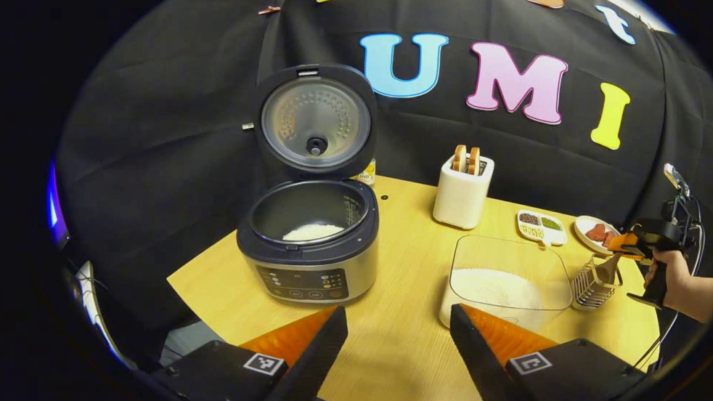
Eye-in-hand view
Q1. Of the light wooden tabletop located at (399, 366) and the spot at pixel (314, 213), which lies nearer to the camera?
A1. light wooden tabletop located at (399, 366)

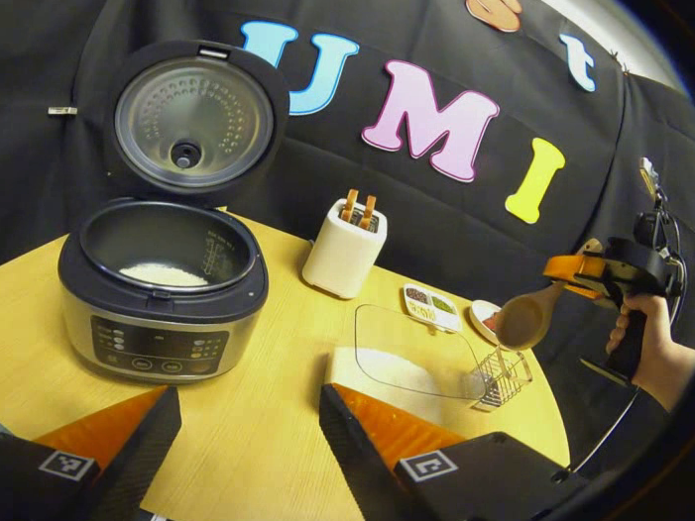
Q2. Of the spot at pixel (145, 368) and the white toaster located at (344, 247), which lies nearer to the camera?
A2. spot at pixel (145, 368)

